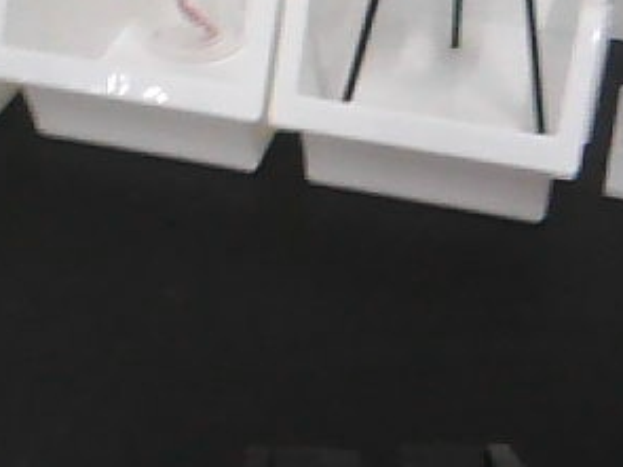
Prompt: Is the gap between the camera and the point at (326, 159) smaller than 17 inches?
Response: No.

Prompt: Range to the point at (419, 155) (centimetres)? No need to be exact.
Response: Around 53 centimetres.

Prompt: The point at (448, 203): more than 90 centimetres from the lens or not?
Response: No.

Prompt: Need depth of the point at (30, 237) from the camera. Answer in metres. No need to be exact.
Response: Around 0.54 metres.

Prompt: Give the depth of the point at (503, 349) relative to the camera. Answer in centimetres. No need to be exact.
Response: Around 48 centimetres.

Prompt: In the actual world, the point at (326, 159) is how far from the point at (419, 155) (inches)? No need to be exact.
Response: Around 2 inches.

